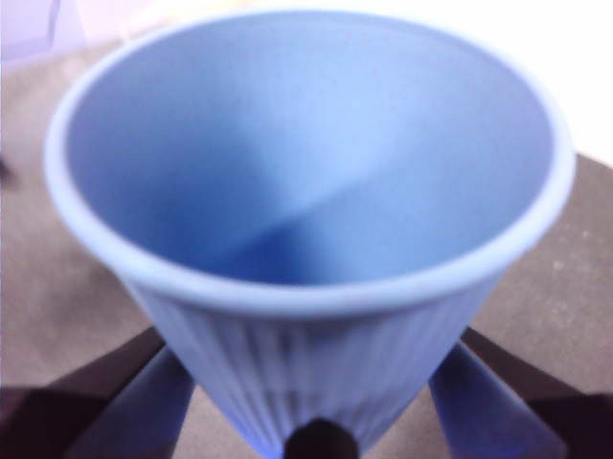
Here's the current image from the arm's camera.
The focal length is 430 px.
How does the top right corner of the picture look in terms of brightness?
Very bright, washed out
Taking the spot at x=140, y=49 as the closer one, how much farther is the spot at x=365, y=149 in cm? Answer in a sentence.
The spot at x=365, y=149 is farther by 2.4 cm.
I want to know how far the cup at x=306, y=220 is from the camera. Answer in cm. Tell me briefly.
Estimated at 12.3 cm.
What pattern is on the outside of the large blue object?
It has fine ridges running up and down its side.
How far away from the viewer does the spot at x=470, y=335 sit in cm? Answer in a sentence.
The depth is 9.8 cm.
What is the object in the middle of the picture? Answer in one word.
Cup
